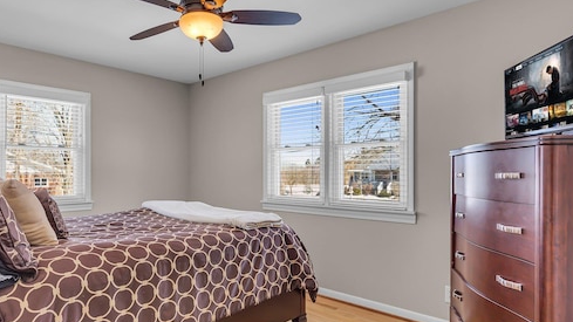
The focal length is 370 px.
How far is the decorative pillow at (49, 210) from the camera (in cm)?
212.1
